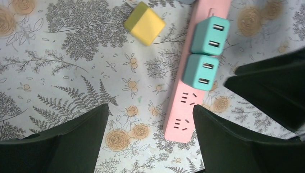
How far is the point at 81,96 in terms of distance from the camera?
240 millimetres

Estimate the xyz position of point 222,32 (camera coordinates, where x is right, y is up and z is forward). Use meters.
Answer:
(0.077, 0.062, 0.171)

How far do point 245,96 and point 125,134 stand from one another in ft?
0.615

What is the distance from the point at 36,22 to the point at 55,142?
0.220m

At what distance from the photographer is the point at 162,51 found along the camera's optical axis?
0.241 meters

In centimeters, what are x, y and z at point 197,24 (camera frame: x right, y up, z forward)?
(5.6, 8.1, 19.5)

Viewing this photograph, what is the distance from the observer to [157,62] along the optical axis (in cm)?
24.3

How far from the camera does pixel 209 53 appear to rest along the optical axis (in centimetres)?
17.5

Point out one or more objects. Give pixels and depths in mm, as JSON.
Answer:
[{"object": "pink power strip", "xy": [180, 115], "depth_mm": 235}, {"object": "yellow adapter", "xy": [145, 23], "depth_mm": 204}]

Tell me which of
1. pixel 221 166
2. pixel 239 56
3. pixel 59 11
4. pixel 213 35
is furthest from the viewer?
pixel 239 56

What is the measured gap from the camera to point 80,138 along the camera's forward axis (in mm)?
93

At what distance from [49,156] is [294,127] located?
0.192m

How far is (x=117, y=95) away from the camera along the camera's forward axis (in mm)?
247

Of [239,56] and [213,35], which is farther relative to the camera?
[239,56]

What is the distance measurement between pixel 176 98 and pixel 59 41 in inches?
7.39

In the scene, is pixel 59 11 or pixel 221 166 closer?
pixel 221 166

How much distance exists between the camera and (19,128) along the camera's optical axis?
0.785ft

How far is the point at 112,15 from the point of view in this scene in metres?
0.223
